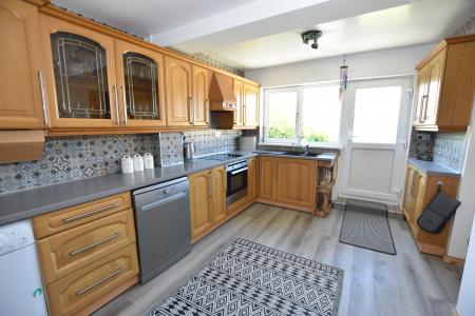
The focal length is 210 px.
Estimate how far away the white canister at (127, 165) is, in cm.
203.7
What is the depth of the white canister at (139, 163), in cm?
211.7
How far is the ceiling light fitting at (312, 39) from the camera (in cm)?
231.2
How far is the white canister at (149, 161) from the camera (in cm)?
220.5
